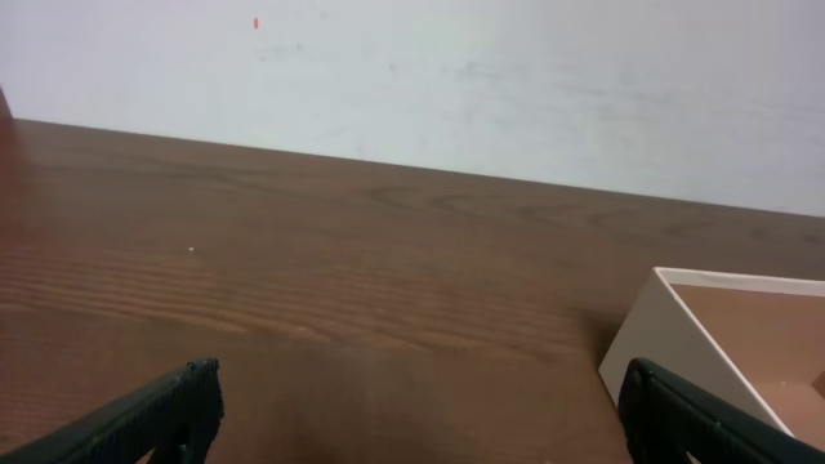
Prompt: distance gripper fingertips→the box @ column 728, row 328?
Response: 31.1cm

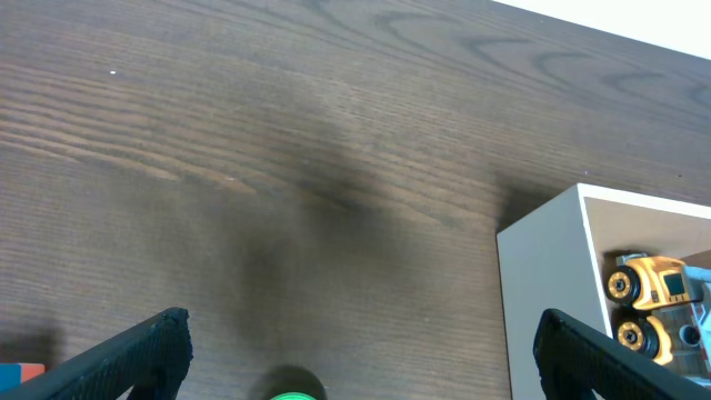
Prompt: distance gripper fingertips→the box @ column 598, row 221?
Response: 25.4cm

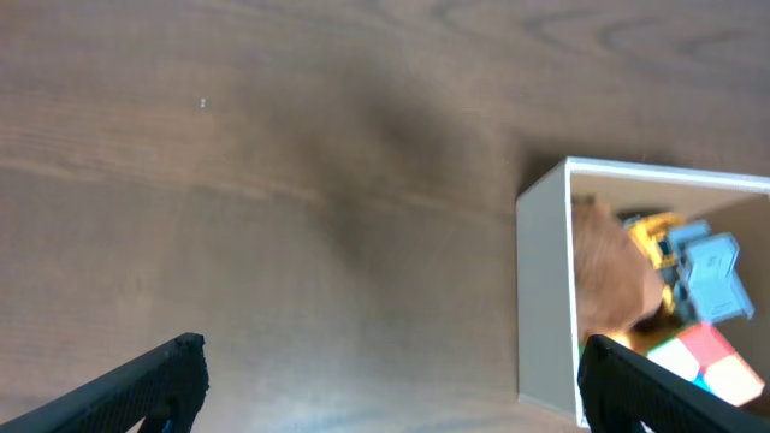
Prompt: distance gripper fingertips→the box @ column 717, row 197?
Response: 37.5cm

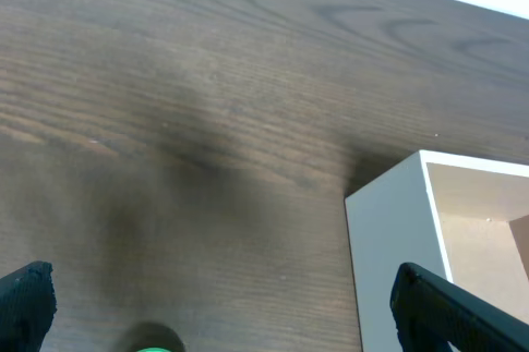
Prompt: distance gripper fingertips→the box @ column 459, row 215?
Response: 34.5cm

